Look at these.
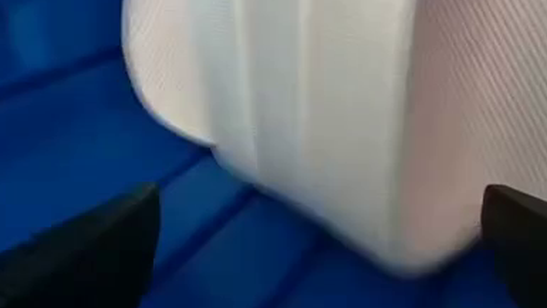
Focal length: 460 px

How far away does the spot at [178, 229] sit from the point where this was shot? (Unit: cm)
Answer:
13.8
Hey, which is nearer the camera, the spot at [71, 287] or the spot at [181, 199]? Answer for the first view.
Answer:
spot at [71, 287]
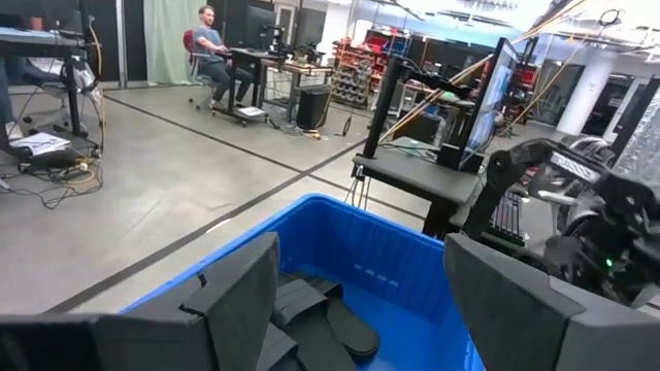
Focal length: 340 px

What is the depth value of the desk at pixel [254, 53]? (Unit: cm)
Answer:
417.0
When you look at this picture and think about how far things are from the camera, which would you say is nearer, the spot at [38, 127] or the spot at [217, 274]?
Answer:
spot at [217, 274]
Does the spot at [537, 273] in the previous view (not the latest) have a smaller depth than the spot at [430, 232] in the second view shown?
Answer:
yep
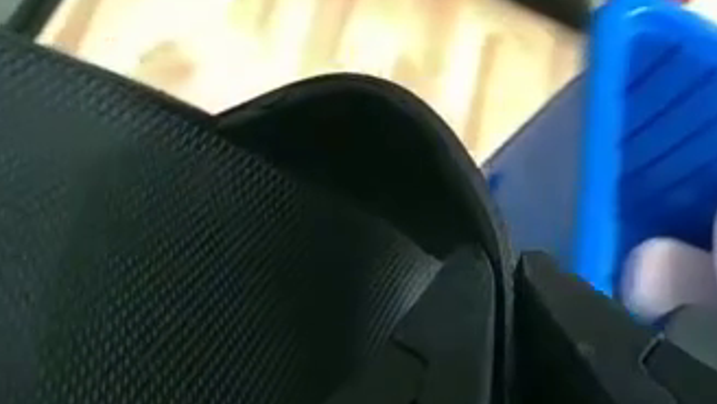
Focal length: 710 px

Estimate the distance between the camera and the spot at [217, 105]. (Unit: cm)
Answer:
52.0
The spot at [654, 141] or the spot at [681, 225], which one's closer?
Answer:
spot at [654, 141]
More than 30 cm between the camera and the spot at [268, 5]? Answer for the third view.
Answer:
yep
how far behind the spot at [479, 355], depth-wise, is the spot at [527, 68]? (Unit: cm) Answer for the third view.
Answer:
55.6
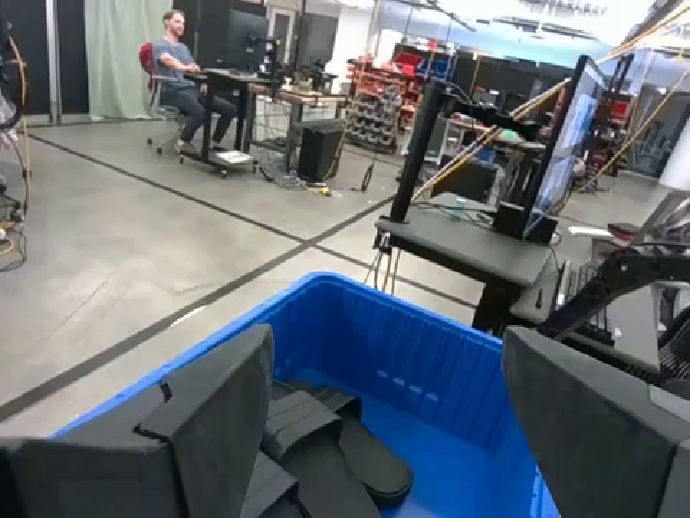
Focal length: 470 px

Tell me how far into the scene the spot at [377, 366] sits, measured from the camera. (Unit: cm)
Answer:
83.3
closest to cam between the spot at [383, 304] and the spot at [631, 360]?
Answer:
spot at [383, 304]
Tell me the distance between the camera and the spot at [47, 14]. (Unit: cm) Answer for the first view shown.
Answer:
15.4
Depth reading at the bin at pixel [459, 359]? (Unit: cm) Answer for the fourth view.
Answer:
75.8
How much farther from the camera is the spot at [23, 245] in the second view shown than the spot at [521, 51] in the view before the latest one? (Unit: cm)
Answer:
128.0
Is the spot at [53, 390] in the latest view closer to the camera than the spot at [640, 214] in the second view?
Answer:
nope
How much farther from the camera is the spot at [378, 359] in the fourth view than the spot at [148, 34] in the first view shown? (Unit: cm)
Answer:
66.9
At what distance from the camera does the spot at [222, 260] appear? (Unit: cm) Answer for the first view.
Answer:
13.4
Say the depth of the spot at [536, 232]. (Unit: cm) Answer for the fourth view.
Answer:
140.1
